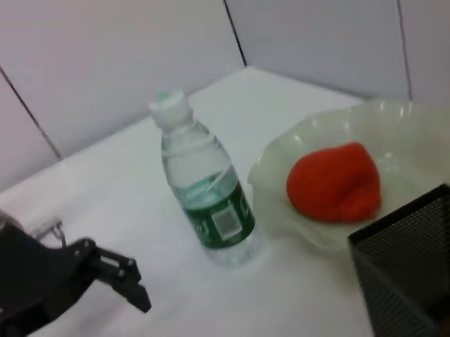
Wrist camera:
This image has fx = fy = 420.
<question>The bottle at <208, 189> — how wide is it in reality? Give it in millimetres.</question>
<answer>In reality, the bottle at <208, 189> is 57 millimetres wide.</answer>
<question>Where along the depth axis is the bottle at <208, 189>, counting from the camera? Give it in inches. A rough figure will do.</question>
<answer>The bottle at <208, 189> lies at roughly 14 inches from the camera.</answer>
